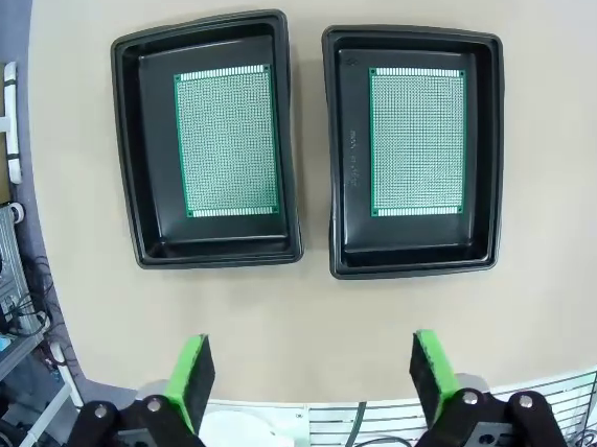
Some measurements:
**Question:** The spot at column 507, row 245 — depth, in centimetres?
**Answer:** 30.8 centimetres.

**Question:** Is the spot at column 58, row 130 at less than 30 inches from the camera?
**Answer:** Yes.

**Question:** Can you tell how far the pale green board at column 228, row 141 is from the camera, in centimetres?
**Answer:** 29.4 centimetres.

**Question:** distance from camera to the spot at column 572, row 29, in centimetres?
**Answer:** 24.6 centimetres.

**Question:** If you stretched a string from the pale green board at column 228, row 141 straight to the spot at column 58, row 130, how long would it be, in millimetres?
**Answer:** 173 millimetres.

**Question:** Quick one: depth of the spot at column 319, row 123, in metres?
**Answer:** 0.288 metres.

